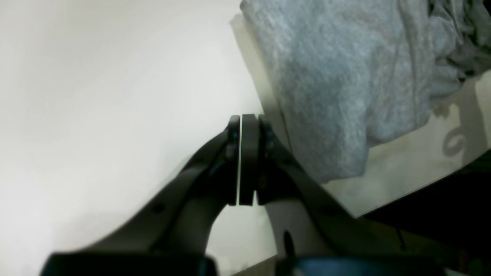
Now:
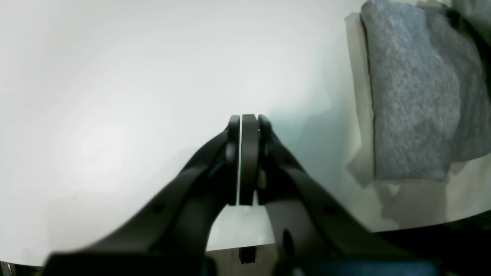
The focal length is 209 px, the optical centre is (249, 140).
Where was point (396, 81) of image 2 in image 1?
[290, 85]
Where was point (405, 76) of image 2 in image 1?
[297, 77]
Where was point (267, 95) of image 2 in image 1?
[155, 129]
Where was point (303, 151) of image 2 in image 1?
hidden
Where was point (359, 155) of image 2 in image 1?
hidden
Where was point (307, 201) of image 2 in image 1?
on the gripper
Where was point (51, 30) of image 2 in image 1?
out of view
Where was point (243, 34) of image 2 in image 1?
[104, 67]
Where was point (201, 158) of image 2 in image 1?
on the gripper
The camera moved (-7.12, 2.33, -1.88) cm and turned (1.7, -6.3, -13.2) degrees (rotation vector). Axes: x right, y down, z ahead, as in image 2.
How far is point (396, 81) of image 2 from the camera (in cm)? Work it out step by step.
Same point in image 1: (290, 85)
Lens distortion: small
Without the rotation = (290, 85) rotated by (-1.7, 6.3, 13.2) degrees = (325, 104)
Shift in x = 325 - 396 = -71 px
Pixels from centre = 325 - 249 = 76 px
Depth = (focal length * move right - pixels from centre * move ahead) / shift = (209 * (-7.12) - 76 * (-1.88)) / (-71) = (-1488.08 - (-142.88)) / (-71) = -1345.2 / (-71) = 18.9 cm
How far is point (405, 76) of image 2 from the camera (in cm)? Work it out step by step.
Same point in image 1: (297, 77)
Lens distortion: small
Without the rotation = (297, 77) rotated by (-1.7, 6.3, 13.2) degrees = (334, 97)
Shift in x = 334 - 405 = -71 px
Pixels from centre = 334 - 249 = 85 px
Depth = (focal length * move right - pixels from centre * move ahead) / shift = (209 * (-7.12) - 85 * (-1.88)) / (-71) = (-1488.08 - (-159.8)) / (-71) = -1328.28 / (-71) = 18.7 cm
